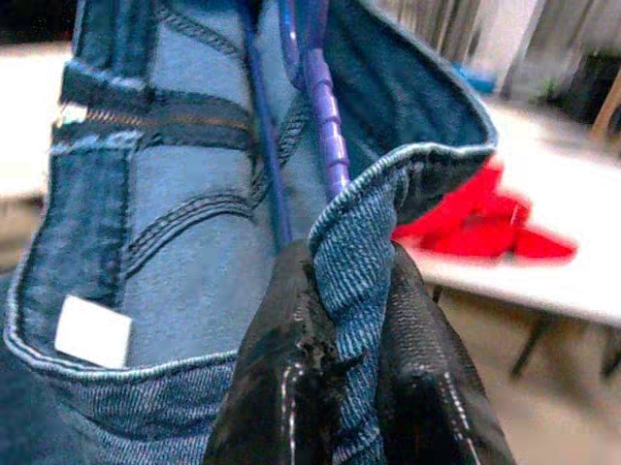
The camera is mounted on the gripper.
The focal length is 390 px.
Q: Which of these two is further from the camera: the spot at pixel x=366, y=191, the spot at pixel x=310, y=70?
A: The spot at pixel x=310, y=70.
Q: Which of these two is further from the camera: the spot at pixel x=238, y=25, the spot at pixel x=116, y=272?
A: The spot at pixel x=238, y=25.
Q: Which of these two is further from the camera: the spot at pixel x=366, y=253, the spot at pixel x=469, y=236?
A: The spot at pixel x=469, y=236.
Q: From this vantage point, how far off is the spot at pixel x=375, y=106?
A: Around 13.4cm.
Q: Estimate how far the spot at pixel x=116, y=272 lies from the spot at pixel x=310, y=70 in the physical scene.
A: Around 9.9cm.
